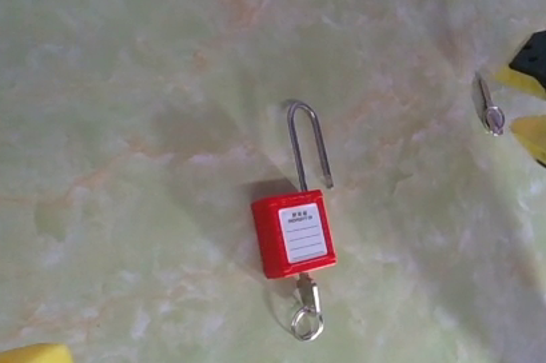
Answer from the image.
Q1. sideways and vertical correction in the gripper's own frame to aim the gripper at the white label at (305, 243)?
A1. The alignment correction needed for the white label at (305, 243) in the end effector's frame is 1.4 centimetres to the left and 10.6 centimetres down.

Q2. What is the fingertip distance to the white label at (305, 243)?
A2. The fingertips are 20.3 centimetres from the white label at (305, 243).

